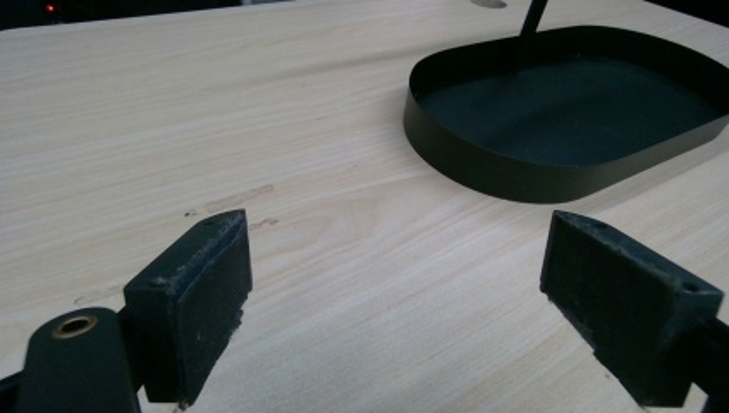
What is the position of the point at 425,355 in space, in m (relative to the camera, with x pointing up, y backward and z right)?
(-0.064, -0.162, 0.026)

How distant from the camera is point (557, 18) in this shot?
0.474 meters

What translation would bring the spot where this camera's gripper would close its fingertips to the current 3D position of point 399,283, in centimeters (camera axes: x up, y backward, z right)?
(-3.1, -7.3, 0.8)

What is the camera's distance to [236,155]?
248 mm

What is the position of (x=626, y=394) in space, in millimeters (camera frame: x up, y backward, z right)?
(-78, -154, 109)

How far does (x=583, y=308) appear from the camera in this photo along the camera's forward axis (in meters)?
0.083

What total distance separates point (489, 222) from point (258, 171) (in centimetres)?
14.5

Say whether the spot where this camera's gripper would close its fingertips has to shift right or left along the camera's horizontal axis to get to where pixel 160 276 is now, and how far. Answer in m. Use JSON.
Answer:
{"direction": "left", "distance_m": 0.045}

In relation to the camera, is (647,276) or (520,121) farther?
(520,121)

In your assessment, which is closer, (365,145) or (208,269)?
(208,269)

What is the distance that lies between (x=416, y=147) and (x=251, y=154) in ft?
0.369

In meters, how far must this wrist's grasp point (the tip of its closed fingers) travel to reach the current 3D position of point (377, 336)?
0.073

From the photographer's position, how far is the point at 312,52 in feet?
1.189

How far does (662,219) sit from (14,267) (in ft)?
1.172

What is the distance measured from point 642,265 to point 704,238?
0.211m

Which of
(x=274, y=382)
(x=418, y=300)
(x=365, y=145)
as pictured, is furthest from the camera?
(x=365, y=145)

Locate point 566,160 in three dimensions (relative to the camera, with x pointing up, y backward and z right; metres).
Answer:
(0.032, -0.258, 0.140)

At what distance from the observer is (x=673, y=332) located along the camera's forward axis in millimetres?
63

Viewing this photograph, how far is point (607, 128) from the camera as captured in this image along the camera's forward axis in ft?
0.955

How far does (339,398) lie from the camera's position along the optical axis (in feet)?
0.485

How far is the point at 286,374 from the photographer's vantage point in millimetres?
153

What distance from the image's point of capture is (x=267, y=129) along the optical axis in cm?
26.9

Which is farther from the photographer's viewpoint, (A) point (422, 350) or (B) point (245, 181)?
(B) point (245, 181)

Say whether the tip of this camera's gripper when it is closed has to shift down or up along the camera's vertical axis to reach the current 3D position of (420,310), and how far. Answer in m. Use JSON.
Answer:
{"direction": "down", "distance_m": 0.042}

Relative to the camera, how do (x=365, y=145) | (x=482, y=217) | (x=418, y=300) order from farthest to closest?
1. (x=365, y=145)
2. (x=482, y=217)
3. (x=418, y=300)

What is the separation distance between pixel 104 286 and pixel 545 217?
0.785 feet

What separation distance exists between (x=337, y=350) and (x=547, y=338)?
96 mm
